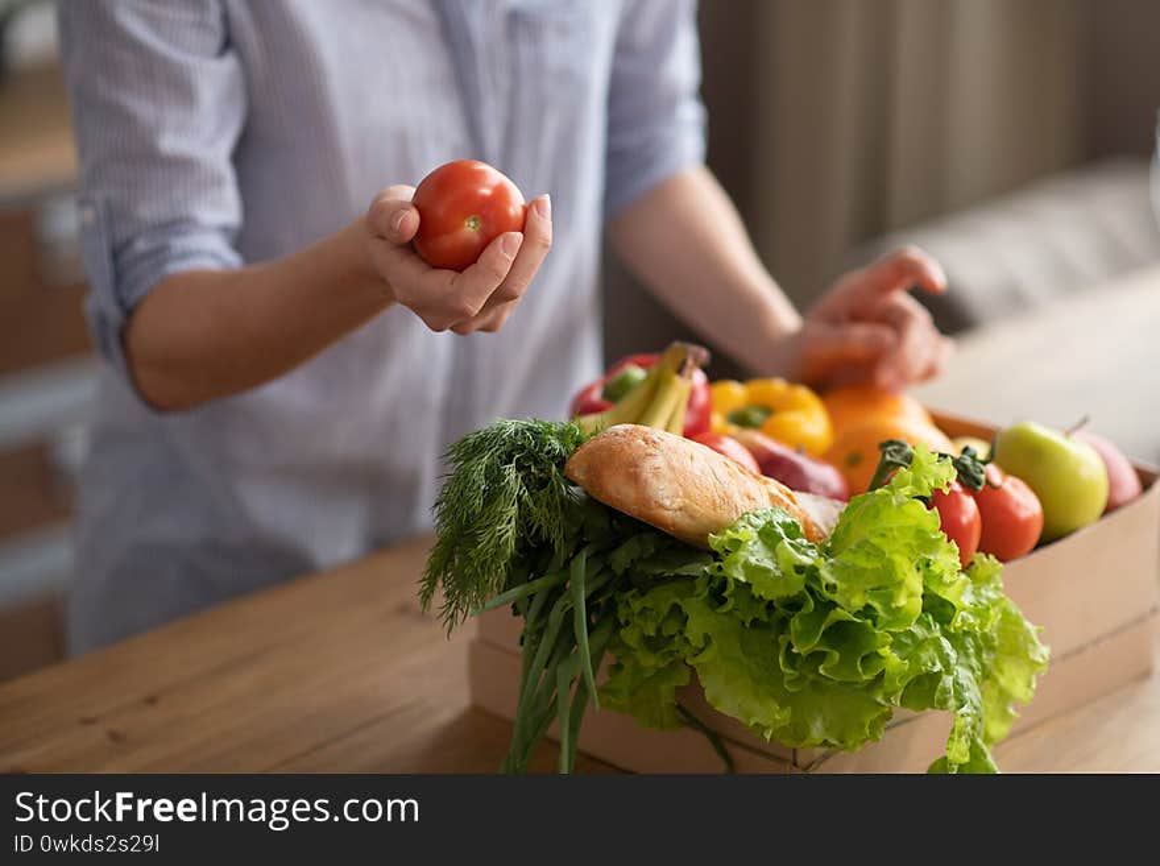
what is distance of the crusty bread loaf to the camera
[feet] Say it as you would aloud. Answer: Four feet
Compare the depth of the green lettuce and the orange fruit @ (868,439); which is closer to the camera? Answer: The green lettuce
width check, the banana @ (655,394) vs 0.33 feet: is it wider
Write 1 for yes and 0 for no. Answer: 0
